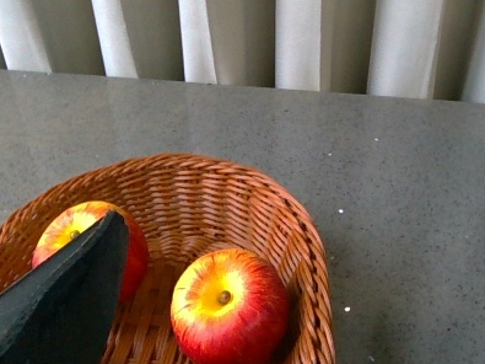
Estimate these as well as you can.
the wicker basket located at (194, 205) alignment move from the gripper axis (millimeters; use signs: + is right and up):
[-78, -195]
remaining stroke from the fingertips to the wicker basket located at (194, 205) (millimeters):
246
